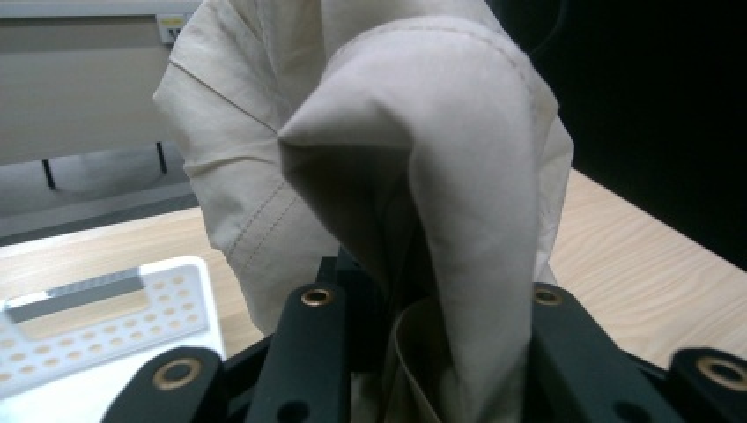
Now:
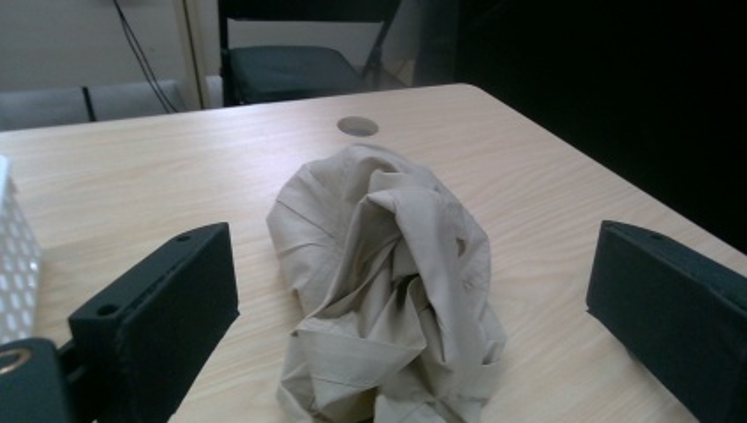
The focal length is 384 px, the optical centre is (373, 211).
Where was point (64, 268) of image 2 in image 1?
[227, 339]
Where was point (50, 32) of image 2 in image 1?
[137, 98]
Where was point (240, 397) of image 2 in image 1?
out of view
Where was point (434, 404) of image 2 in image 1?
out of view
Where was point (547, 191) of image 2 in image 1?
[612, 253]
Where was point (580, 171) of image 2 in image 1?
[641, 231]
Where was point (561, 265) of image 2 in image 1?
[634, 329]
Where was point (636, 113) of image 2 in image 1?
[688, 151]
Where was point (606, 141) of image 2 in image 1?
[658, 178]
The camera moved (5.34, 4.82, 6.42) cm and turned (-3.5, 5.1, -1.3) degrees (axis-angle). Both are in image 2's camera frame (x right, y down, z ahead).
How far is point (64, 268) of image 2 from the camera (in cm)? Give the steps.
In image 1: (227, 339)
Lens distortion: small
With the camera's turn undone = (227, 339) rotated by (3.5, -5.1, 1.3) degrees = (187, 314)
Disparity in x = 187 − 64 = 123 px
Pixels from centre = 187 − 373 = -186 px
Depth = (focal length × move right − pixels from centre × move ahead) / disparity = (384 × 5.34 − (-186) × 6.42) / 123 = (2050.56 − (-1194.12)) / 123 = 3244.68 / 123 = 26.4 cm
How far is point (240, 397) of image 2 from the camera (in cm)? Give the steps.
In image 1: out of view, so can't triangulate
Depth ≈ 20.9 cm
